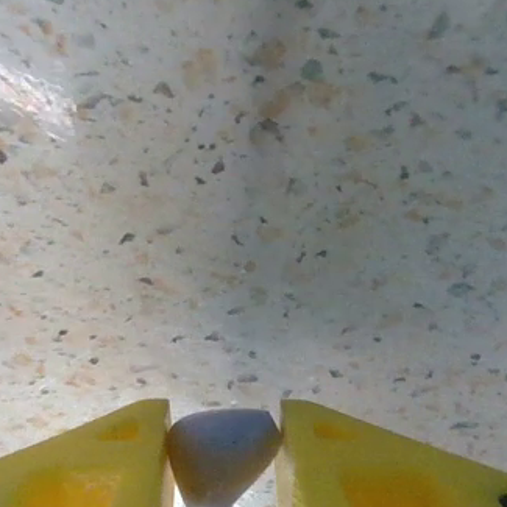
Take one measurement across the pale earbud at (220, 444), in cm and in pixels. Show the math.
Physical size ≈ 1.6 cm
Edge pixels: (181, 494), (250, 409)
Apparent size = √((250 - 181)² + (494 - 409)²) = 109 px
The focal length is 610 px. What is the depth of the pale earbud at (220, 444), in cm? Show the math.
Depth = focal length · physical size / apparent size = 610 · 1.6 / 109 = 9.0 cm
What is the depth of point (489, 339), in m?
0.104
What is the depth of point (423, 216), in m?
0.090
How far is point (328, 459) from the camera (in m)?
0.070
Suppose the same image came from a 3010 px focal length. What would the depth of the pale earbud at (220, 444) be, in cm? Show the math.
Depth = focal length · physical size / apparent size = 3010 · 1.6 / 109 = 44.2 cm
